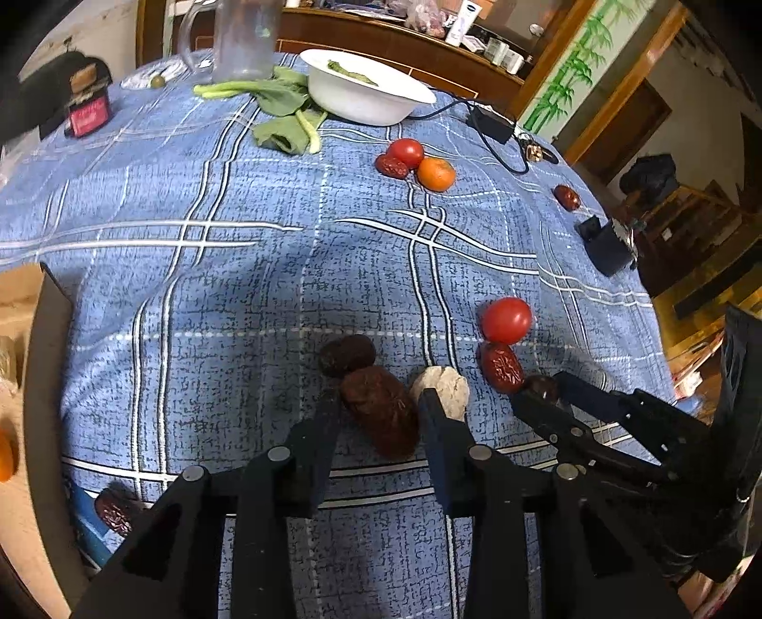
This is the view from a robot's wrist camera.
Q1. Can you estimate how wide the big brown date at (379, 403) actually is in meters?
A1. 0.024

